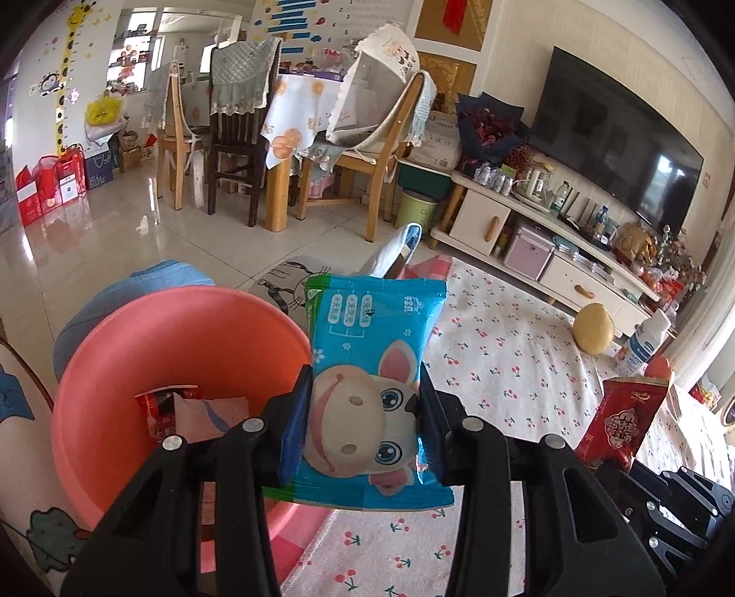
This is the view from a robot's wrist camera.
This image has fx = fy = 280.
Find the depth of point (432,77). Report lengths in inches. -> 48.5 inches.
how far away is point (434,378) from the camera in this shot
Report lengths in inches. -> The depth is 10.3 inches.
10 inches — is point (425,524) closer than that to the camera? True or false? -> True.
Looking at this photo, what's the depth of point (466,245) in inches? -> Around 55.2 inches.
